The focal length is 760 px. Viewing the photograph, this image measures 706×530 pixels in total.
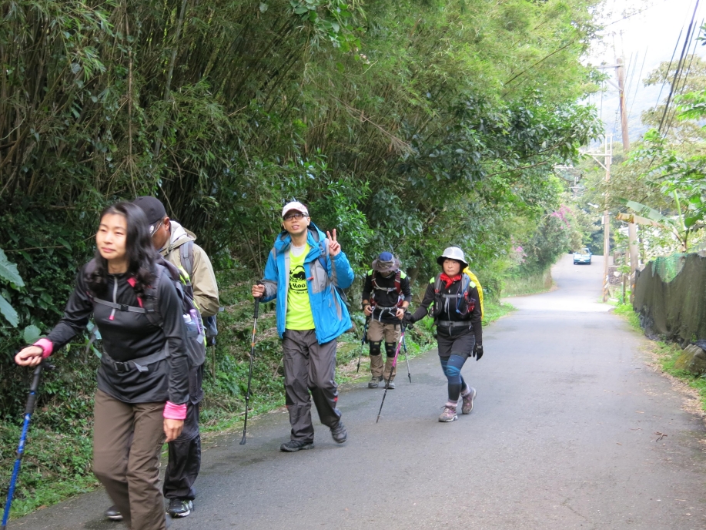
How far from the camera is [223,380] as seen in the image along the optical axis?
29.5 ft

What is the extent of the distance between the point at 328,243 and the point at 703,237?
790 inches

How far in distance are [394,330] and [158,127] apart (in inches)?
192

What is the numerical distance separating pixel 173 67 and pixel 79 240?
1.80 metres

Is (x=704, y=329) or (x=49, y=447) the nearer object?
(x=49, y=447)

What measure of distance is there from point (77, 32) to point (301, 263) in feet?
8.17

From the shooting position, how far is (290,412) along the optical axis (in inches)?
259

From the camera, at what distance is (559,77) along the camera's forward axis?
16076 millimetres

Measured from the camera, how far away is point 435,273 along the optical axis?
1815cm

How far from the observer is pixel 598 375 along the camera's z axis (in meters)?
11.4

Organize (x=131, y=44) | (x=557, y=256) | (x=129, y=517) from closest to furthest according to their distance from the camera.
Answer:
(x=129, y=517)
(x=131, y=44)
(x=557, y=256)

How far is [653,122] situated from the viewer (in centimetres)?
2732

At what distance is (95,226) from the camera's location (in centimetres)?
693

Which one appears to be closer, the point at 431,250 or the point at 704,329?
the point at 704,329

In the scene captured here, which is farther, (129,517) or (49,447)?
(49,447)

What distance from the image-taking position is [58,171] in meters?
6.49

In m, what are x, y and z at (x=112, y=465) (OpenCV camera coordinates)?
(-1.23, 1.03, 3.88)

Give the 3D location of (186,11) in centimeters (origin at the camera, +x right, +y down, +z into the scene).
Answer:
(-148, -226, 676)

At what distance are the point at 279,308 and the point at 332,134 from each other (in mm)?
5705

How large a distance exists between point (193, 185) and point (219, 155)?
0.51m

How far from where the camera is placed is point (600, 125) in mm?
15478

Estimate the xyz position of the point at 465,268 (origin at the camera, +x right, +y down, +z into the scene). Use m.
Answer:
(1.19, 0.04, 8.07)

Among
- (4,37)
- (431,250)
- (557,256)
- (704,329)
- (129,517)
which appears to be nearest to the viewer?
(129,517)
